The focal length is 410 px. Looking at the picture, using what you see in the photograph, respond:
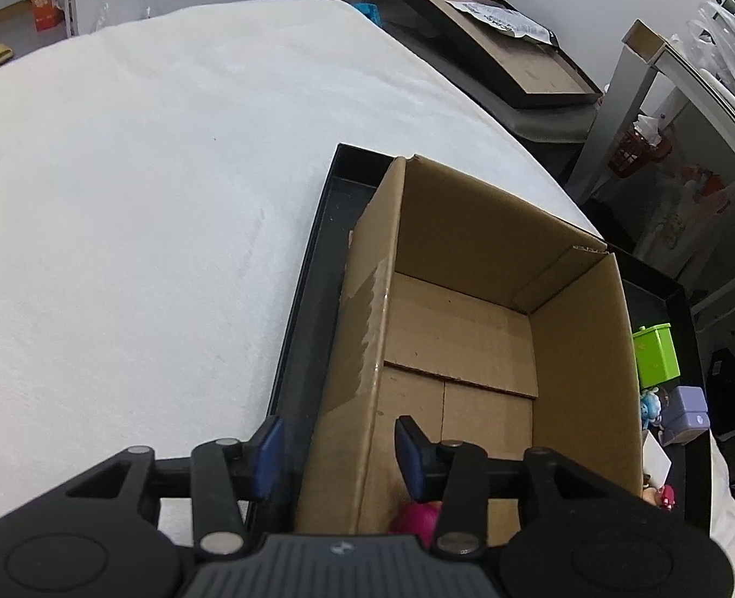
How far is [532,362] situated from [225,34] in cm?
49.5

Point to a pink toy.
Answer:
[418, 518]

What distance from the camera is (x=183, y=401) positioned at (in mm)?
196

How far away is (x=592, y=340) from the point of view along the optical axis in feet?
0.68

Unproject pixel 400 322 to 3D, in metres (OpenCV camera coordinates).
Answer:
(0.020, 0.014, 0.247)

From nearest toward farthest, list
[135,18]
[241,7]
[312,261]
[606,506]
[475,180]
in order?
[606,506]
[475,180]
[312,261]
[241,7]
[135,18]

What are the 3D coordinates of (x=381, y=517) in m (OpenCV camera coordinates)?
(0.009, 0.113, 0.187)

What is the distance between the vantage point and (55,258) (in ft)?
0.69

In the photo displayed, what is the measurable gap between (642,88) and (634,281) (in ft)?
0.74

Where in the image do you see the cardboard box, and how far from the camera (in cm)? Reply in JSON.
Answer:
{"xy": [584, 358], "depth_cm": 21.1}

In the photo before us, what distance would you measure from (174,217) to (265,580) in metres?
0.26

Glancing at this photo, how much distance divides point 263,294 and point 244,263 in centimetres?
2.6

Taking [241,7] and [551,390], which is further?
[241,7]

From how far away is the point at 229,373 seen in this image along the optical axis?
0.696 ft

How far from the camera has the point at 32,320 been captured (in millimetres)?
187

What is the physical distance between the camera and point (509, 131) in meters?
0.49

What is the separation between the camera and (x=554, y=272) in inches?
9.12

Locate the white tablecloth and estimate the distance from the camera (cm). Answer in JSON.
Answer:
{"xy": [128, 239], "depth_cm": 23.5}

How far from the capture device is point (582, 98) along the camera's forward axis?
625mm
